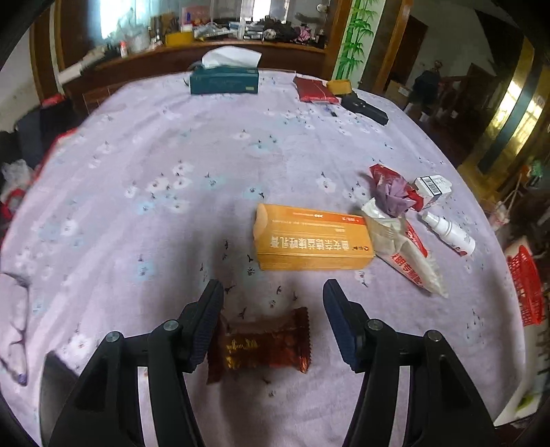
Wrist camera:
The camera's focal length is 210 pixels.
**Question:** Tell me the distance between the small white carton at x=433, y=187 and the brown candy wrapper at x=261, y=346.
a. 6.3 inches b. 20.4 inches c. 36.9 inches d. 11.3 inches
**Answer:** d.

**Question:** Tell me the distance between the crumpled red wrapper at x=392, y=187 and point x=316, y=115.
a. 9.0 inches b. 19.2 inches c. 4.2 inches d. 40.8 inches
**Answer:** a.

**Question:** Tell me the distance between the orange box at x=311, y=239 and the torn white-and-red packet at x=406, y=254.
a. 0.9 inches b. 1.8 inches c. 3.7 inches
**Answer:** c.

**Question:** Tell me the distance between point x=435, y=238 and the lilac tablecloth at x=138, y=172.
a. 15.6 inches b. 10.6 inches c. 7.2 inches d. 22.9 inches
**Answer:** a.

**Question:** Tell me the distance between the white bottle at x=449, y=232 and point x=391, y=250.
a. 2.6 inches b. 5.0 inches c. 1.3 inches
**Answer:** b.

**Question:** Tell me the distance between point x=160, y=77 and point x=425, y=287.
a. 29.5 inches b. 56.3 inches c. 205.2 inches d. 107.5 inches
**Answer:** a.

